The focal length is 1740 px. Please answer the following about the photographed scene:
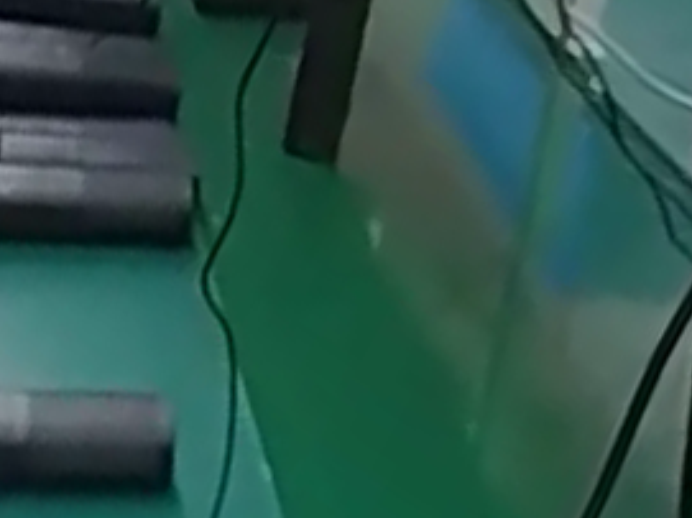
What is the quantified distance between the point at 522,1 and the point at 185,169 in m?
1.05

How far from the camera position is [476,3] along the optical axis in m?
2.55

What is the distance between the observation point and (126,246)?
52.06 inches

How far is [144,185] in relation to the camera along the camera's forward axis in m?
1.39

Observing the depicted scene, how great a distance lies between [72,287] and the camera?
1.27 metres

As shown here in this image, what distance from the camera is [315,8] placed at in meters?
1.63

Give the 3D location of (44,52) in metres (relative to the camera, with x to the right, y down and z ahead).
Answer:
(-0.261, -0.179, 1.501)

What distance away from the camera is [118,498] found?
101.4cm

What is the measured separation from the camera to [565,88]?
7.024 ft

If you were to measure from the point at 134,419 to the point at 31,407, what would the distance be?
0.06 m

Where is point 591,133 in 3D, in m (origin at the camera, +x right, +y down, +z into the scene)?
(0.291, -0.148, 2.069)

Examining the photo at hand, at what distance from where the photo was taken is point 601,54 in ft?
6.58

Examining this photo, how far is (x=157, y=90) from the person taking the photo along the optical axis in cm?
151.3

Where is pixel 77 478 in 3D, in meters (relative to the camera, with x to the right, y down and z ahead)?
(-0.158, 0.129, 1.021)

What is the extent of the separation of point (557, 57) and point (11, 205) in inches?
37.78
